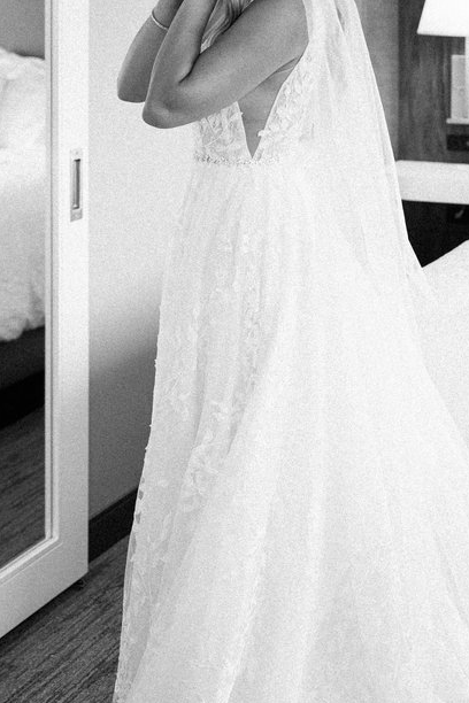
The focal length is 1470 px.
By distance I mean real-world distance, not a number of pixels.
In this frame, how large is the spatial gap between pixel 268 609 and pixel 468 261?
1537 millimetres

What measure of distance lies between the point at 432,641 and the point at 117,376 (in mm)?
1538

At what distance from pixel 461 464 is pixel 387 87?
3101mm

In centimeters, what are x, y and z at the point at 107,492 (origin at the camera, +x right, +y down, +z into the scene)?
(-33, 36, 387)

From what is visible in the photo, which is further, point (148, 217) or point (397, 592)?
point (148, 217)

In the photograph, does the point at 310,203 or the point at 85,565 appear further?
the point at 85,565

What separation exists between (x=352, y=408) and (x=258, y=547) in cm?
29

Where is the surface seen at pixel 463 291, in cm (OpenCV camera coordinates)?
(53, -14, 344)

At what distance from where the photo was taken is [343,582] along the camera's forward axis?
98.4 inches

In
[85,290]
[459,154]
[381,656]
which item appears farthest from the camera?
[459,154]

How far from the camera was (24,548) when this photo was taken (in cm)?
338

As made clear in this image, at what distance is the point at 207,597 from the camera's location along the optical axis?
247cm

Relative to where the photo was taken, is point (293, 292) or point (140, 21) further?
point (140, 21)

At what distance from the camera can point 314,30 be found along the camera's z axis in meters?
2.60

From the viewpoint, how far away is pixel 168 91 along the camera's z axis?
2557 mm

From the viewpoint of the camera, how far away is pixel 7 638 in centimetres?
335

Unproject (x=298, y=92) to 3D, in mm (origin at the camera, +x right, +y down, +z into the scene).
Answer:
(115, -464, 2605)

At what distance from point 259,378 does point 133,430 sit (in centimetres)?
146

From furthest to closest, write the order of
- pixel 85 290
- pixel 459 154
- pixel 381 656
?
pixel 459 154, pixel 85 290, pixel 381 656

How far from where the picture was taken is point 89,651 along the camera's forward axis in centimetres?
329

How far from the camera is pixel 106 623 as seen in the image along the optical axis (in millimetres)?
3435

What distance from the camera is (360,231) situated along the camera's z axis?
2.69m

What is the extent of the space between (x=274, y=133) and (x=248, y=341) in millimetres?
376
